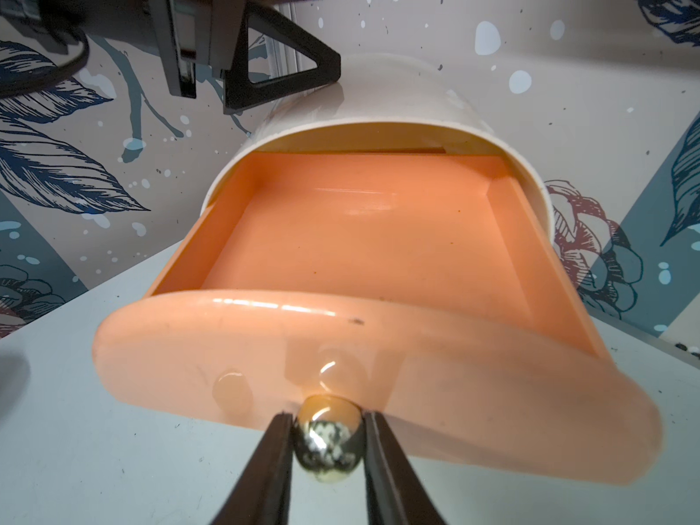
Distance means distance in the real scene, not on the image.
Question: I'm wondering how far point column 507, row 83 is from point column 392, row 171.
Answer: 28.1cm

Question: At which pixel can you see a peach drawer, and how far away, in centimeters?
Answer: column 357, row 236, 17.6cm

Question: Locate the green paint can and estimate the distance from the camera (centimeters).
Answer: I don't see the green paint can anywhere in the frame.

